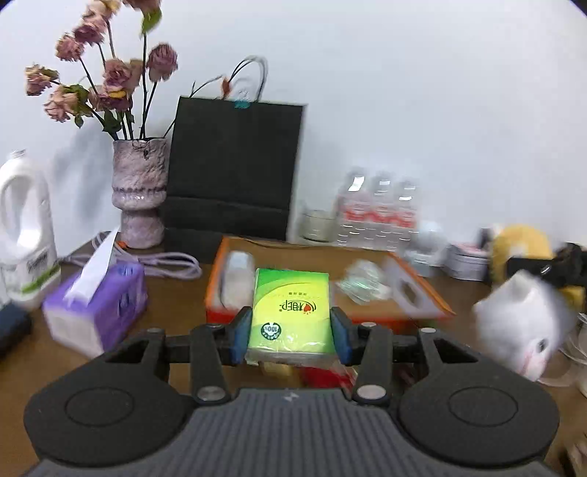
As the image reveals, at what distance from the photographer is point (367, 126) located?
0.558 metres

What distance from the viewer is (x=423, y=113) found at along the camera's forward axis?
54.2 cm

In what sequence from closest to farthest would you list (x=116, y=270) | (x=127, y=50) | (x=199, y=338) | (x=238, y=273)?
(x=199, y=338), (x=116, y=270), (x=238, y=273), (x=127, y=50)

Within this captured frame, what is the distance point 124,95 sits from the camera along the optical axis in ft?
1.153

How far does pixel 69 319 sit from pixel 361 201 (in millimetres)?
563

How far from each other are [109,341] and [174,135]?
375 millimetres

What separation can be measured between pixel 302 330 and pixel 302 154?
0.506 metres

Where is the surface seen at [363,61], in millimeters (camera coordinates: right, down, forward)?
(158, -415, 501)

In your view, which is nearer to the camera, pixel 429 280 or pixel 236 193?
pixel 236 193

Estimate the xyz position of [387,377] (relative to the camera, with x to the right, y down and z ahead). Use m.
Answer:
(0.026, 0.036, 0.066)

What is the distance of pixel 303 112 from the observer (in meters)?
0.450

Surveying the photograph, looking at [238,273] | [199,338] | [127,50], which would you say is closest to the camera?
[199,338]

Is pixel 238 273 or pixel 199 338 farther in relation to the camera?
pixel 238 273

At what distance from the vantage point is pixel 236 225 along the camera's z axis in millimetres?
517

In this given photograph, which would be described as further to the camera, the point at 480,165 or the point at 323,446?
the point at 480,165

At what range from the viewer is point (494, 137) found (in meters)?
0.553

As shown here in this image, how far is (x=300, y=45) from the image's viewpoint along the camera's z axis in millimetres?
487

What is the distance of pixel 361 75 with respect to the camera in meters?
0.513

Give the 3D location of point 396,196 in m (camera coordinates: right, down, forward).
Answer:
(0.238, -0.115, 0.592)

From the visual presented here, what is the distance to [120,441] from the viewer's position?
3.6 centimetres

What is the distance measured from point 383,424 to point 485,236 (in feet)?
2.623

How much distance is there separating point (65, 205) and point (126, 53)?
0.467m

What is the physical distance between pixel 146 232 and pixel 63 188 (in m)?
0.392
